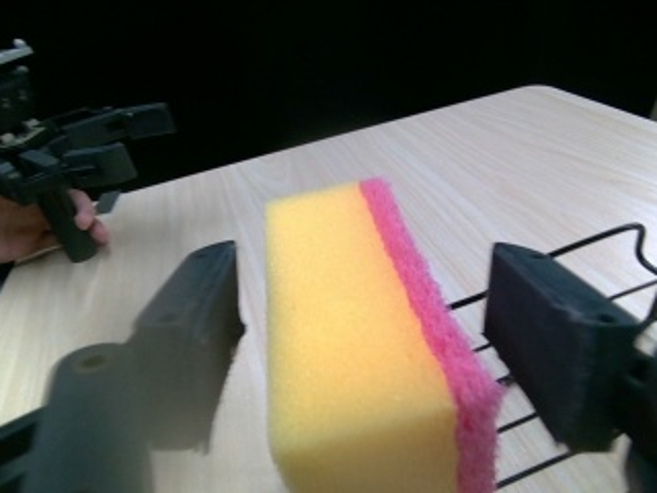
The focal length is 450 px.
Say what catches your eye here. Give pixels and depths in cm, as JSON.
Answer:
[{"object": "yellow-and-pink sponge block", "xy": [362, 348], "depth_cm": 6.6}]

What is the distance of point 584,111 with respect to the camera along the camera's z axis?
0.457 metres

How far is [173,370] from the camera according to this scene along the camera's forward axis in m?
0.068

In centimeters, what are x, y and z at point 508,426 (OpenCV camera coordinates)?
(8.1, 8.1, 20.1)

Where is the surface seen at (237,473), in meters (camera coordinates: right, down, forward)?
(-0.042, 0.103, 0.202)

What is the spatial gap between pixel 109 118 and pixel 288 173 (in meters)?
0.168

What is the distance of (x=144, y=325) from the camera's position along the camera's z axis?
0.068m

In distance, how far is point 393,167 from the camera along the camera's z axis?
16.66 inches

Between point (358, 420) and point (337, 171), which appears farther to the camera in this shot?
point (337, 171)

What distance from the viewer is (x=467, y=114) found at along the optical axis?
0.498 m

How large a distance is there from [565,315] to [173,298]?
6.5cm

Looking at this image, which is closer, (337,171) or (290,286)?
(290,286)

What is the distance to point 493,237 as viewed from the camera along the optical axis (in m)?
0.314

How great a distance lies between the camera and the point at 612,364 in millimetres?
69

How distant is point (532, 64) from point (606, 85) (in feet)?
0.617

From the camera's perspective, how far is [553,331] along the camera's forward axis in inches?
3.02

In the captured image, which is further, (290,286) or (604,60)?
(604,60)
